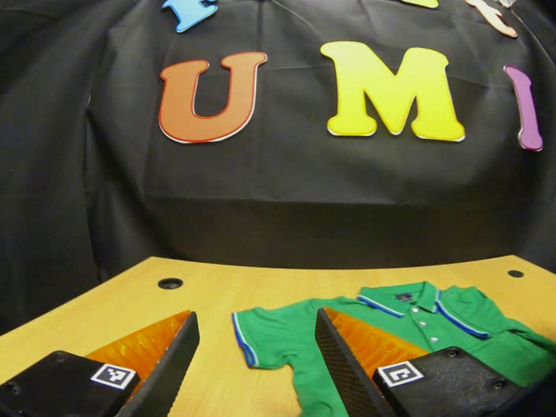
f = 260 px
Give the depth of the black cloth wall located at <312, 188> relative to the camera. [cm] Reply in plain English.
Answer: The black cloth wall located at <312, 188> lies at roughly 52.5 cm from the camera.
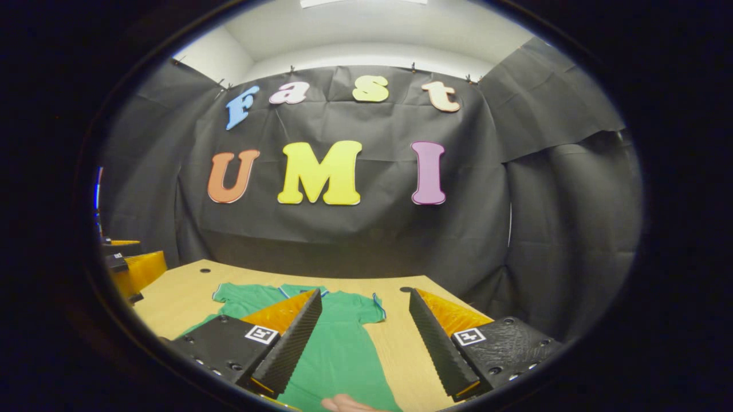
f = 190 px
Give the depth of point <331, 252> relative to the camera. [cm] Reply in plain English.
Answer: Point <331, 252> lies at roughly 71.3 cm from the camera.
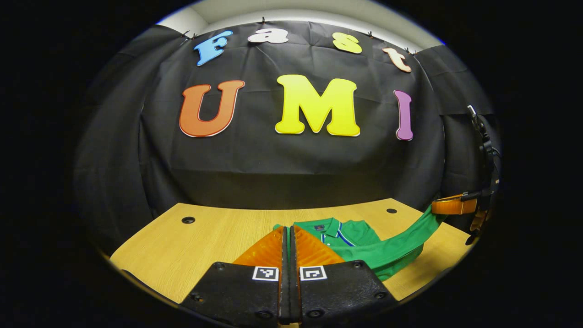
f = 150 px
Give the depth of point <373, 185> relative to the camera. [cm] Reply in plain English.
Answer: Point <373, 185> lies at roughly 57.2 cm from the camera.
